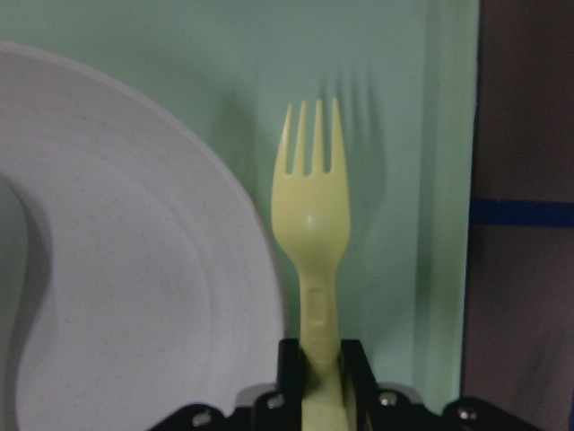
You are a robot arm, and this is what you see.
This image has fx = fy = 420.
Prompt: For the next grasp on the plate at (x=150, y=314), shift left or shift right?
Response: Left for the plate at (x=150, y=314).

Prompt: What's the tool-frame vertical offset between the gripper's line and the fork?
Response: About 6.4 cm up.

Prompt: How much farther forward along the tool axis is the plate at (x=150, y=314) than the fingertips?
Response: 0.9 cm more.

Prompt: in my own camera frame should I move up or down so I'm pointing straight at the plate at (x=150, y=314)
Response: Shift up.

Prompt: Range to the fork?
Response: I'd say 15.1 cm.

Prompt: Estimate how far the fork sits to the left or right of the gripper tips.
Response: That's 0.4 cm to the left.

